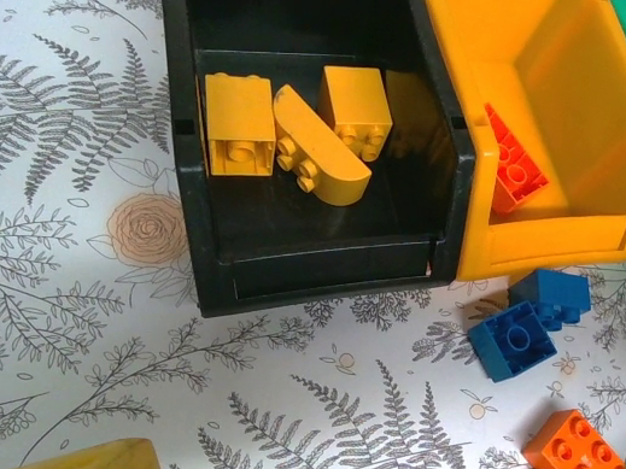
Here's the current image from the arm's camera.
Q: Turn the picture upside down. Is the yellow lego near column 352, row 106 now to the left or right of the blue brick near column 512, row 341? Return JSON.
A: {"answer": "right"}
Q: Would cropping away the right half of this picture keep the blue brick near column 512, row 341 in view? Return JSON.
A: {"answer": "no"}
